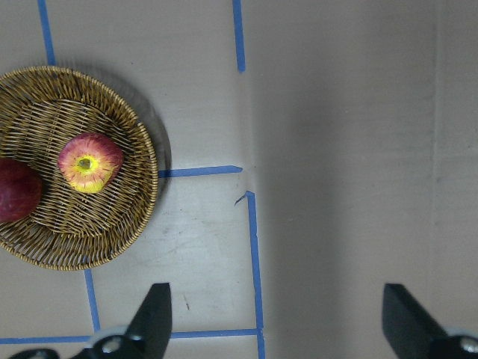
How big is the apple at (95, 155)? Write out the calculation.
Real size ≈ 6.7 cm
Edges: (68, 183), (111, 140)
Apparent size = √((111 - 68)² + (183 - 140)²) = 61 px
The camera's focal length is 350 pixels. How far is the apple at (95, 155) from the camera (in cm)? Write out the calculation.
Distance = focal length × real size / apparent size = 350 × 6.7 / 61 = 38.4 cm
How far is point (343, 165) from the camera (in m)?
0.449
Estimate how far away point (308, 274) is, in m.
0.479
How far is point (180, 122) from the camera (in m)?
0.446
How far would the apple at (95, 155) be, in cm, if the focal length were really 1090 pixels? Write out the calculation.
Distance = focal length × real size / apparent size = 1090 × 6.7 / 61 = 119.7 cm
